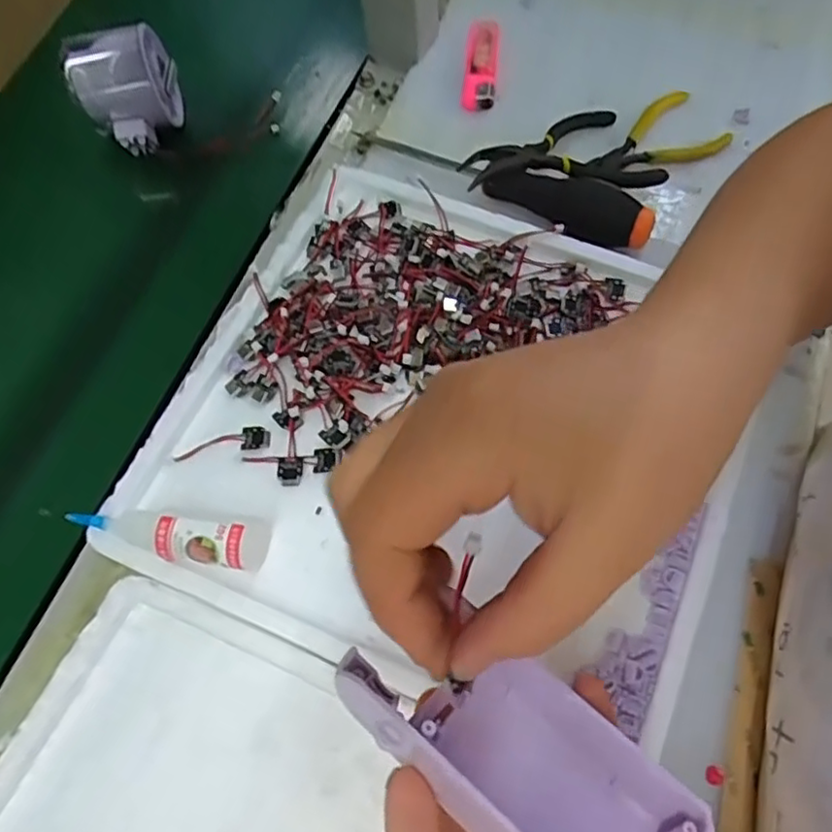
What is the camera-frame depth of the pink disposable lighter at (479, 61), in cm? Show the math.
Opposite edges: (486, 20), (476, 111)
True span across the line of sight ≈ 6.2 cm
Span in pixels = √((486 - 476)² + (111 - 20)²) = 92 px
Focal length ≈ 640 px
Distance from the camera = focal length × true span / span in pixels = 640 × 6.2 / 92 = 43.1 cm
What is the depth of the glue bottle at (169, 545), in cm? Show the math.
Opposite edges: (65, 518), (271, 536)
True span across the line of sight ≈ 9.3 cm
Span in pixels = √((271 - 65)² + (536 - 518)²) = 207 px
Distance from the camera = focal length × true span / span in pixels = 640 × 9.3 / 207 = 28.8 cm
